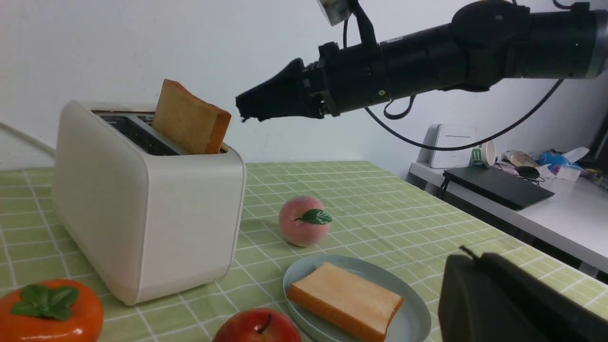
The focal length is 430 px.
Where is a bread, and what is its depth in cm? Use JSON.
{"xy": [336, 295], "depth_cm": 49.4}
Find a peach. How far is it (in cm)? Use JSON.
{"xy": [305, 219], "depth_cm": 62.3}
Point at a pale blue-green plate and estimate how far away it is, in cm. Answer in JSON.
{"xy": [410, 324], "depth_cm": 53.2}
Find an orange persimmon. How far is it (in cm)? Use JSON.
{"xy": [51, 311], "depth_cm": 33.9}
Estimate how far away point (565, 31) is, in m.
0.350
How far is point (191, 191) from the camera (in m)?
0.418
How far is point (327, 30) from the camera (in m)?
0.944
